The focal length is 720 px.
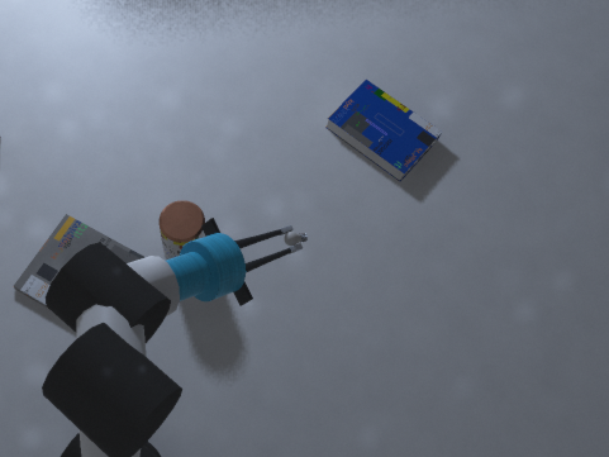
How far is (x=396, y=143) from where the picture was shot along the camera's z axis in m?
1.320

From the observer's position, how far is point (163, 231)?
1.114m

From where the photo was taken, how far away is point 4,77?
132.4 centimetres

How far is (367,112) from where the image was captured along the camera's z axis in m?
1.341

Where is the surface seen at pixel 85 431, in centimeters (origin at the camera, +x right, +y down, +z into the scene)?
(-20.1, 18.7, 64.5)

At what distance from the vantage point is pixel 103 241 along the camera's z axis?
3.925 feet

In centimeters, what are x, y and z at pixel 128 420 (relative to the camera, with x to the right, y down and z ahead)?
(-15.5, 17.0, 62.3)

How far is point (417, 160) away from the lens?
4.367 feet

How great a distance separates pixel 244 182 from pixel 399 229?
0.284 m

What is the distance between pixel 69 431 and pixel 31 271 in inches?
10.68

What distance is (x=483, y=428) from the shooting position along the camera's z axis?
3.803ft

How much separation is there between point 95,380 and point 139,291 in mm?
116

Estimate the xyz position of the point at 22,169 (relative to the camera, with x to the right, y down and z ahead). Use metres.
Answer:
(-0.512, -0.108, 1.249)

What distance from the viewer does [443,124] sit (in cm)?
138.5

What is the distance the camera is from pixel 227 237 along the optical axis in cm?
85.2

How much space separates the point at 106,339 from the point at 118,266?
100 millimetres
